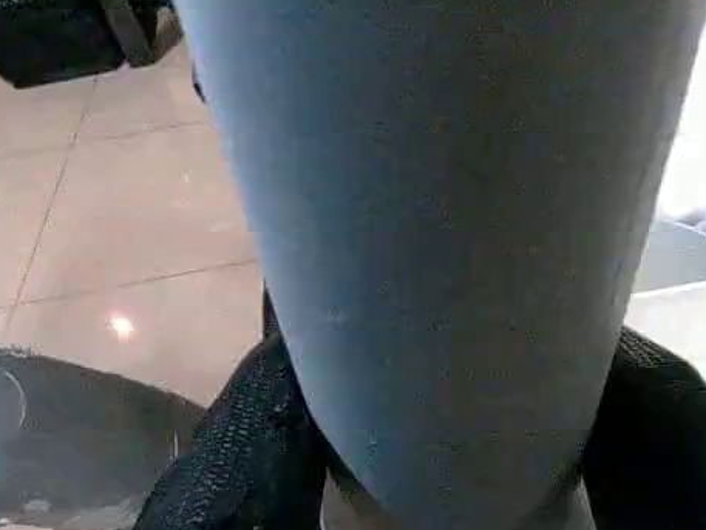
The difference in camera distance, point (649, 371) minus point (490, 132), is 3.1 cm.
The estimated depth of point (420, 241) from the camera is 5.5 cm.
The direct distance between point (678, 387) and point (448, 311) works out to 3.8 cm.
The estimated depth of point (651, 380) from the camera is 7.8 cm.
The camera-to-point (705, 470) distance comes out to 6.7 cm.
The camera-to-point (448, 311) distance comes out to 6.0 cm.
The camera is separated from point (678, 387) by 7.6 cm.
